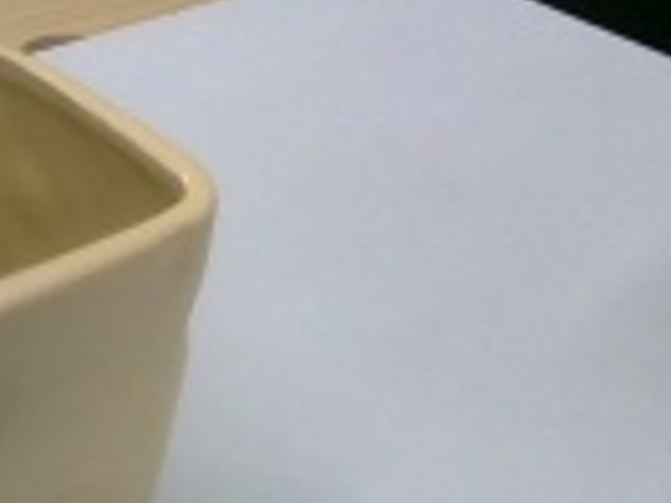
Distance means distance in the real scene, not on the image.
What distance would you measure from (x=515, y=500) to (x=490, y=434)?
0.082ft

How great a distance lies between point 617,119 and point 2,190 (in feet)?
1.185

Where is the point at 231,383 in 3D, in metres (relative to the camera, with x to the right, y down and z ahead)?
(-0.032, 0.039, 0.328)

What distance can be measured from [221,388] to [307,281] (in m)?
0.067

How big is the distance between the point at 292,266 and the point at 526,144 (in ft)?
0.518

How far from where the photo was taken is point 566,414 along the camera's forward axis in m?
0.357

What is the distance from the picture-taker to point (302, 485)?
0.303 m

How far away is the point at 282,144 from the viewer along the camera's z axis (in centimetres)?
45.3

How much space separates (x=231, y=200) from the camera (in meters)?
0.411

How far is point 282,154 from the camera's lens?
446 mm

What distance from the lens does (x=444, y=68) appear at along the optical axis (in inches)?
21.62

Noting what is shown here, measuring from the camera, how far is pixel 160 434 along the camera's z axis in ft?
0.751

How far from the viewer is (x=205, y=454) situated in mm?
302

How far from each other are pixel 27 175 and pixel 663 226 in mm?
299

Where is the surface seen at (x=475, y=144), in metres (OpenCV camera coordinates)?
(0.055, -0.045, 0.491)

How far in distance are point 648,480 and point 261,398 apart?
0.112 meters

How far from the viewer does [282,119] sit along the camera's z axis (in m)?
0.472

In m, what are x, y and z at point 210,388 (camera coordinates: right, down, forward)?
(-0.037, 0.040, 0.324)
